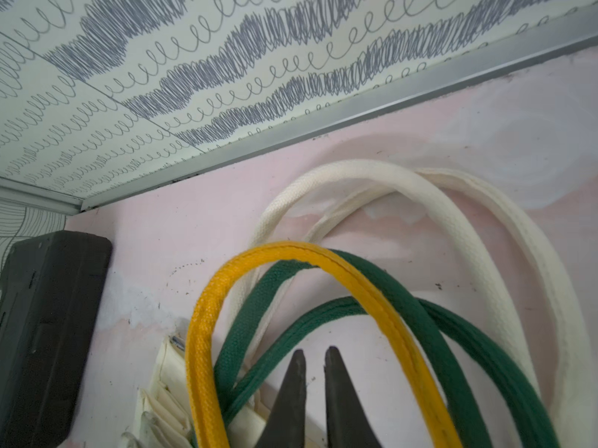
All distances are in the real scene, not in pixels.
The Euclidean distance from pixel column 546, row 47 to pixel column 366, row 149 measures 5 inches.
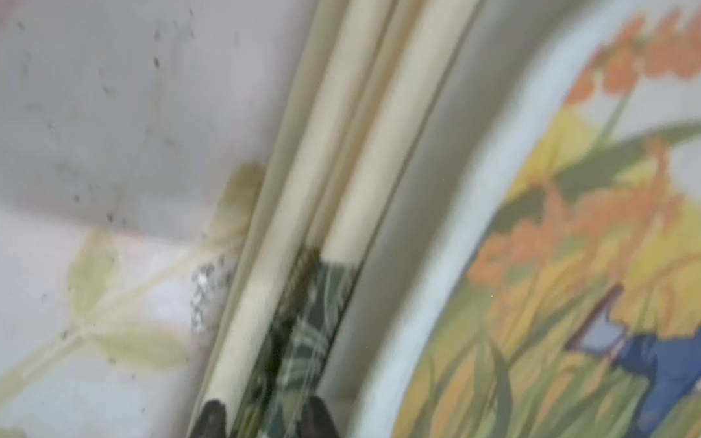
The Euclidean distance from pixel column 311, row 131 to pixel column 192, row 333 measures 3 inches.
